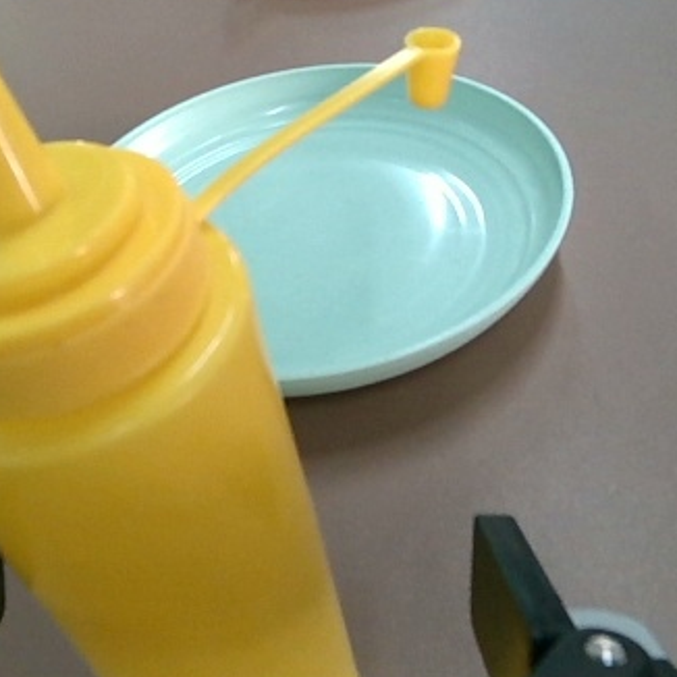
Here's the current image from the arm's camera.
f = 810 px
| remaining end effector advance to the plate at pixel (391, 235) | 6.1 in |
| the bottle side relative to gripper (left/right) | left |
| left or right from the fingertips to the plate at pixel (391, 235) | right |
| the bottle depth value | 3.3 in |
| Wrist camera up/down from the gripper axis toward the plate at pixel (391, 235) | up |
